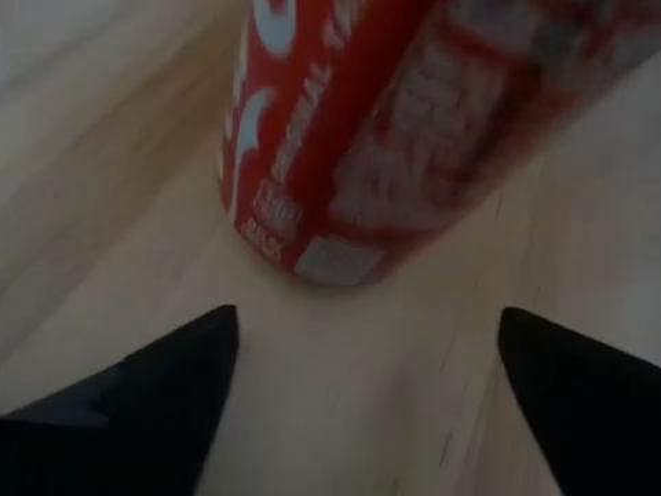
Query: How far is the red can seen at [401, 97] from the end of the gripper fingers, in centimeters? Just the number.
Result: 5.9
